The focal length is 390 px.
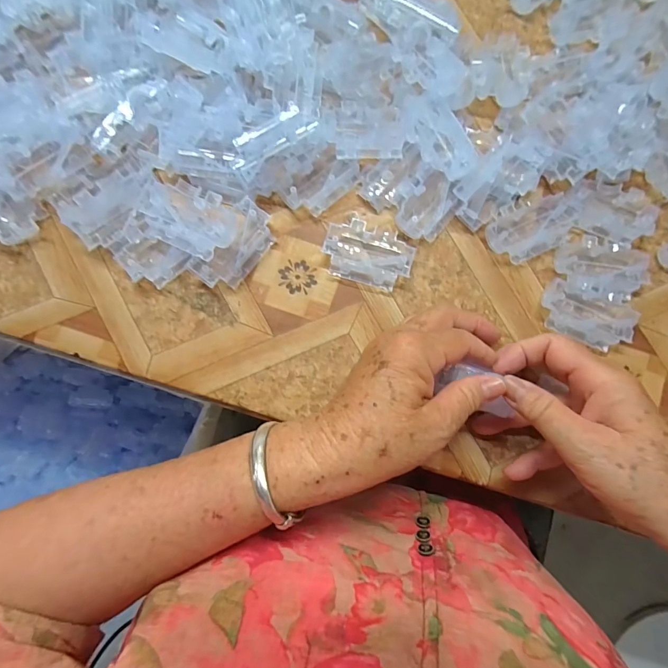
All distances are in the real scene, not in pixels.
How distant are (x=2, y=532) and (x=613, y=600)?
1.411m

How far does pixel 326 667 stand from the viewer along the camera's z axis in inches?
7.40

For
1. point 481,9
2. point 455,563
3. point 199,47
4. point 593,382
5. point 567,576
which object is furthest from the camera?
point 567,576

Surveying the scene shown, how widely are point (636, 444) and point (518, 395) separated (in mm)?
61

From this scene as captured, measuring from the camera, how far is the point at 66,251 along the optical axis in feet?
0.989

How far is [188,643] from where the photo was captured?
0.182 m

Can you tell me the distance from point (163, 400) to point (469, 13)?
0.810m

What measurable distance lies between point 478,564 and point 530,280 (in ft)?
0.696

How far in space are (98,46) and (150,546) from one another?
1.121ft

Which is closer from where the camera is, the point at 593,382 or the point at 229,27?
the point at 593,382

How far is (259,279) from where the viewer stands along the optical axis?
0.984ft

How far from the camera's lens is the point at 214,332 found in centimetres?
29.6

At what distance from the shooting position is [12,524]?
209 millimetres

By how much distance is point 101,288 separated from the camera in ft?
0.981

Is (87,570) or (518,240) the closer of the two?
(87,570)

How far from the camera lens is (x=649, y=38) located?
31.2 cm

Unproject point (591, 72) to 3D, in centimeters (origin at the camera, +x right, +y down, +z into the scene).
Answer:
(21.4, -21.8, 30.7)

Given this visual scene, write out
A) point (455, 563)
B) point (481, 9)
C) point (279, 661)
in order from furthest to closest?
1. point (481, 9)
2. point (455, 563)
3. point (279, 661)

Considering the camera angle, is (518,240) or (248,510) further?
(518,240)

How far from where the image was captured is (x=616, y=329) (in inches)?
11.49

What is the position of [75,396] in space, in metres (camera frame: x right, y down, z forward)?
(-0.495, 0.120, 0.768)

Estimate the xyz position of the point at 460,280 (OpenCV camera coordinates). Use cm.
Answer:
(10.1, -4.3, 30.1)

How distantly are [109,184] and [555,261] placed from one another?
34.2 cm
